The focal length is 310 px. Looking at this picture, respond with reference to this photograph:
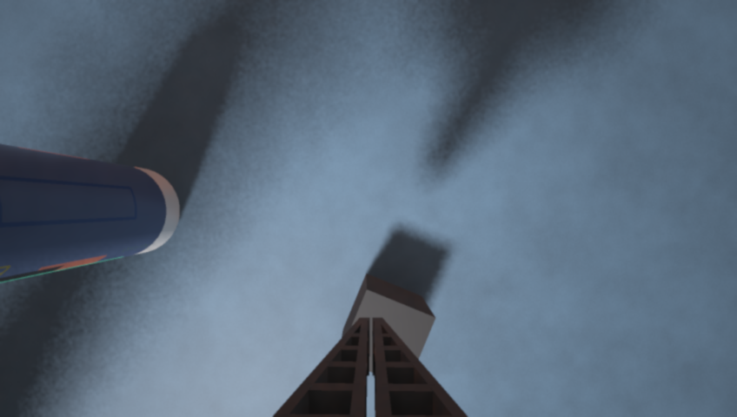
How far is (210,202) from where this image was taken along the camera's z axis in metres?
0.219

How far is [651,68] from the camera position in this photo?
224mm

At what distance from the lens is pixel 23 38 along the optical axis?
0.216 metres

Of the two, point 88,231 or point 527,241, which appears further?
point 527,241

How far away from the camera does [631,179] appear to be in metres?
0.224

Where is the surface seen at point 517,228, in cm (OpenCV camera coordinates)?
(10.7, 1.5, 22.3)

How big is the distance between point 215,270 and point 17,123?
17.1 centimetres

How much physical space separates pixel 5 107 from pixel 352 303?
0.916ft

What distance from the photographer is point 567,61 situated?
0.731 feet

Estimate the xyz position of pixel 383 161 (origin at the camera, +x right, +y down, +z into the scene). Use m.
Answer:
(0.011, -0.034, 0.221)

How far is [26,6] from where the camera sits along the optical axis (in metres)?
0.216

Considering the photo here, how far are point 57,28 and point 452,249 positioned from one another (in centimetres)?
31.9

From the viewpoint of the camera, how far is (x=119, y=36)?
21.7 centimetres

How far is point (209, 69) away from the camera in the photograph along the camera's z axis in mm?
219

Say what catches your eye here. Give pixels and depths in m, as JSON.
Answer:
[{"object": "block", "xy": [395, 312], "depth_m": 0.178}]

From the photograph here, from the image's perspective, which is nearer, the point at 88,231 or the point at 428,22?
the point at 88,231

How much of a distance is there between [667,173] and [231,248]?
0.318 meters
